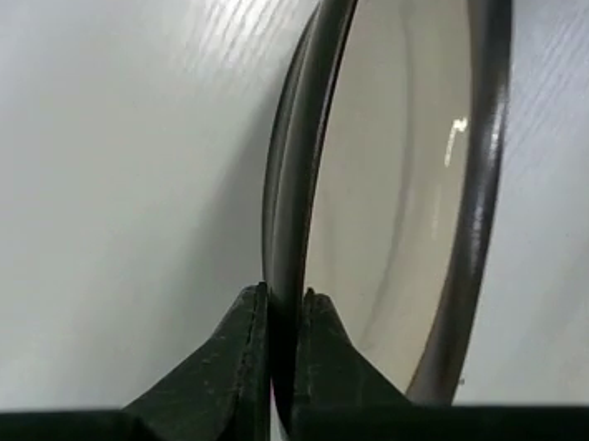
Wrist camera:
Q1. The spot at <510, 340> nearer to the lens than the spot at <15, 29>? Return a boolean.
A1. false

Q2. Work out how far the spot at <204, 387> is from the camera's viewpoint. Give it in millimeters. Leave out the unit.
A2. 90

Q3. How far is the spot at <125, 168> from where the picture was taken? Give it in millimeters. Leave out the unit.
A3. 310

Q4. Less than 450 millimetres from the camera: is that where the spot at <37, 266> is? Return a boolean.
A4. true

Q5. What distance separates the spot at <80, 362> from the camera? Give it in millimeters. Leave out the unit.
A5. 319

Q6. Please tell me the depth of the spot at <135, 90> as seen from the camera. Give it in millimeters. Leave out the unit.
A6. 306

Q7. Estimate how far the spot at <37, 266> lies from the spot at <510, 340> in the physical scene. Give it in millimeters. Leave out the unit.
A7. 244

